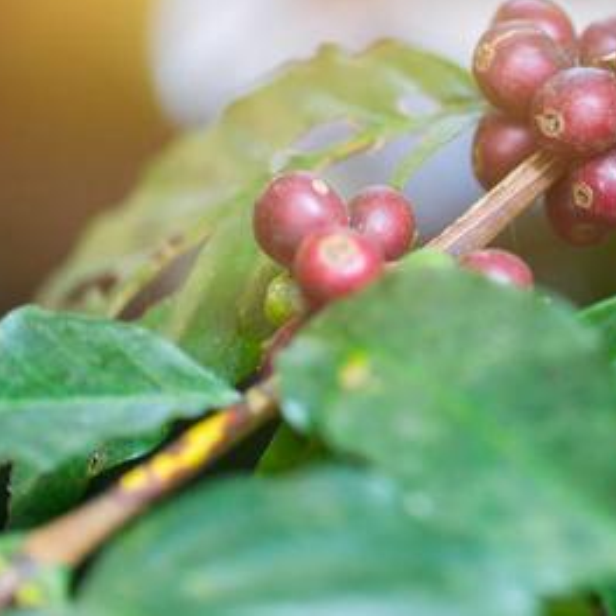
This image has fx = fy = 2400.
Estimate how far from the lens the point at (180, 241) is. In cm, please.
about 33.6 centimetres
Tell me: the point at (558, 113) or the glossy green leaf @ (253, 155), which is nearer the camera?
the point at (558, 113)
Given the point at (129, 383) and the point at (339, 87), return the one farther from the camera.
the point at (339, 87)
Estimate, in the real 3D scene, the distance from the point at (129, 383) to the glossy green leaf @ (253, 155). In cm, please.
about 7.5 centimetres
The point at (558, 113) from the point at (339, 87), distance? In cm, please.
about 5.6 centimetres
